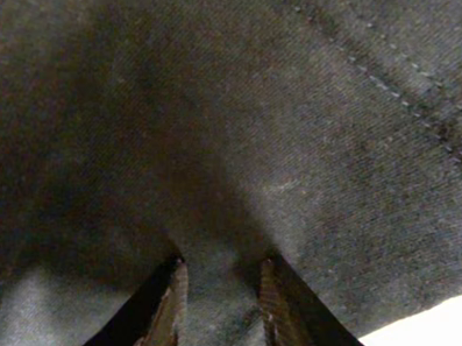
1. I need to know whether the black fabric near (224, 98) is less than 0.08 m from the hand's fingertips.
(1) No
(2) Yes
(2) Yes
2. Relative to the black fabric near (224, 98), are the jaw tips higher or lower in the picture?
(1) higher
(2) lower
(2) lower
